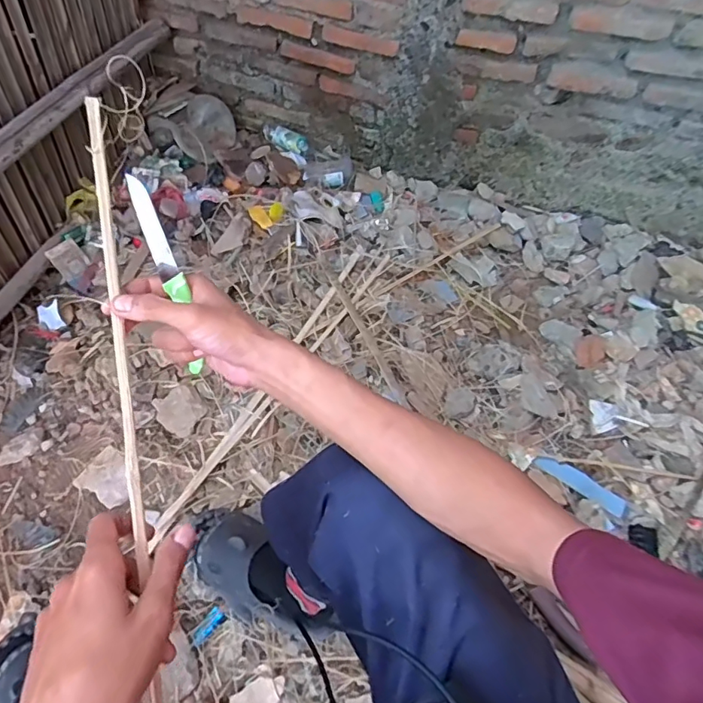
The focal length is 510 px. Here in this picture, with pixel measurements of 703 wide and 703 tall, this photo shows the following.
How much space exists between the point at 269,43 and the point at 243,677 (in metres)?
1.50

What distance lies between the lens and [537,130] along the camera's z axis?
4.796 feet

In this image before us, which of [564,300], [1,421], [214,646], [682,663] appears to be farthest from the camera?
[564,300]

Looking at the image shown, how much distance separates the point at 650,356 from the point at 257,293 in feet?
3.38

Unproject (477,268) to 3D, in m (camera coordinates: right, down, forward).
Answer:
(0.349, -0.239, 1.447)

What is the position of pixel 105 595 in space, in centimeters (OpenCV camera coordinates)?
(-15.3, 14.9, 32.1)

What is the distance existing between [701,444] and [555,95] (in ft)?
3.13

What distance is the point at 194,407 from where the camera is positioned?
42.46 inches

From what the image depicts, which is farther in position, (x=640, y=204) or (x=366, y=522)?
(x=640, y=204)

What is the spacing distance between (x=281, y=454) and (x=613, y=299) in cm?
106.0

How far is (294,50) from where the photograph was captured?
1.36 metres

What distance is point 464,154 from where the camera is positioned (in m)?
1.52

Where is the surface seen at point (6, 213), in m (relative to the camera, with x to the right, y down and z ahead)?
(-0.784, -0.312, 1.063)

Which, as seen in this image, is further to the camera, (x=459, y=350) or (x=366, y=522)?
(x=459, y=350)

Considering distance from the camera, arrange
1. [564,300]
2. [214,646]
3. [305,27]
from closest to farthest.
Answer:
1. [214,646]
2. [305,27]
3. [564,300]

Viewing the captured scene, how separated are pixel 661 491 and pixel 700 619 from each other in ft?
3.25

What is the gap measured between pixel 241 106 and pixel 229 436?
1108 mm

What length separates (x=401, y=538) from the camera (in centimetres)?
47.6

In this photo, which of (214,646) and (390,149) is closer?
(214,646)

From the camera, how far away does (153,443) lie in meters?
1.05

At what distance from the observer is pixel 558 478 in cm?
116.8

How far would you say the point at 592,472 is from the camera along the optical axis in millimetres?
1199

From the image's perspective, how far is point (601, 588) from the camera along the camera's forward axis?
370 mm
